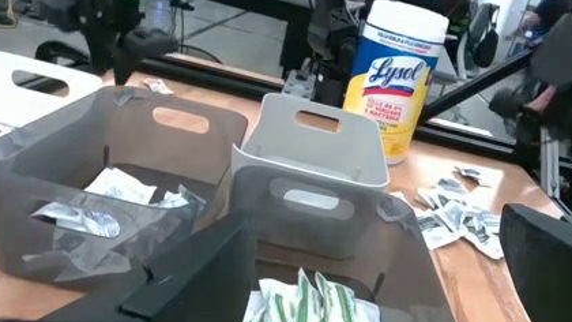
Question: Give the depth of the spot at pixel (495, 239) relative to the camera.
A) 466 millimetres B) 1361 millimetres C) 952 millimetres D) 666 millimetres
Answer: A

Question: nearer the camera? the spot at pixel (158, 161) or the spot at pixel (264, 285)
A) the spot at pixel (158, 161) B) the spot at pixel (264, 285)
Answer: B

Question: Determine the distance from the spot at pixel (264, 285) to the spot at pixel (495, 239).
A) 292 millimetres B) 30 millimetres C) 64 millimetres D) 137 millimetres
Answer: A

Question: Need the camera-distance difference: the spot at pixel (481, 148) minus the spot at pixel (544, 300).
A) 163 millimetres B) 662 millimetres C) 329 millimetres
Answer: B

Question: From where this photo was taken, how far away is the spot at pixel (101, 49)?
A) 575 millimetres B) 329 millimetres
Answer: A

